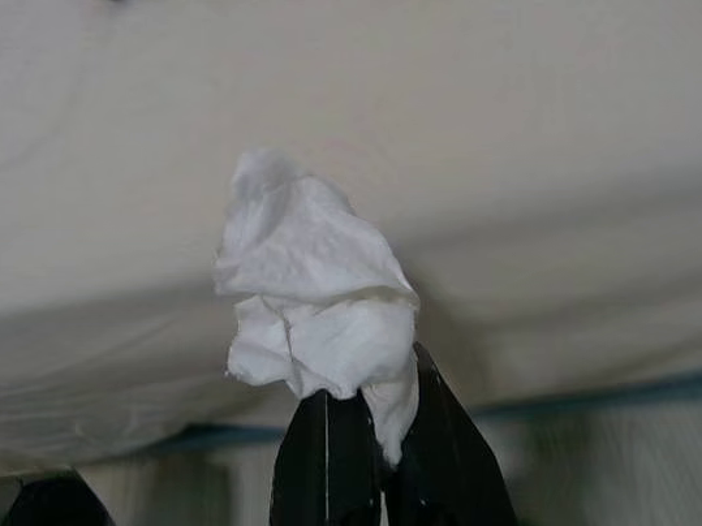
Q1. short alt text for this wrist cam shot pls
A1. Black gripper holding a crumpled white tissue

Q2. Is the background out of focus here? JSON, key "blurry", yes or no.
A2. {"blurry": "yes"}

Q3. Give me the depth of the spot at pixel 349,352. Measure in inches. Round it.
A3. 3 inches

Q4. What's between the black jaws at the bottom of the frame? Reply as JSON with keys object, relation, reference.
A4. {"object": "crumpled white tissue", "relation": "between", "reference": "black gripper jaws"}

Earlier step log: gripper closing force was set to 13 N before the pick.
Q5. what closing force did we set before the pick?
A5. 13 N

Q6. Which one's further back, the spot at pixel 352,289 or the spot at pixel 633,471?
A6. The spot at pixel 633,471

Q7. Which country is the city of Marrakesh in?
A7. Morocco

Q8. What's the distance from my viewpoint to the crumpled tissue at pixel 314,293? Measure in inches. Round it.
A8. 3 inches

Q9. Give me the direct distance from the crumpled tissue at pixel 314,293 to the spot at pixel 149,279. Measure in inches. Round it.
A9. 6 inches

